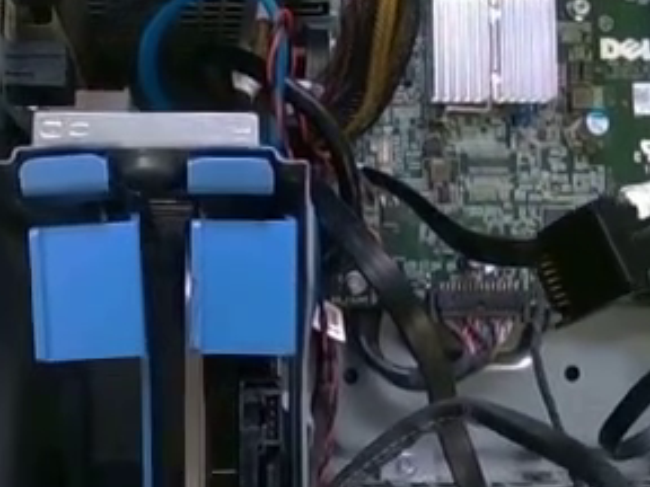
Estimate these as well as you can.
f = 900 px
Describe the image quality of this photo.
The photo is adequately lit but somewhat soft, with fine details on the board blurred.

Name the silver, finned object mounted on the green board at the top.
A heatsink

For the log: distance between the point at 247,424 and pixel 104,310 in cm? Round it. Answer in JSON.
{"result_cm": 4}

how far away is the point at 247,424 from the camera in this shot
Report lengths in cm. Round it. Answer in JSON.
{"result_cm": 17}

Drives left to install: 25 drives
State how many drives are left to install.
There are 25 drives left to install.

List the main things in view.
Circuit board, cables, blue plastic tabs, heatsink, black connector

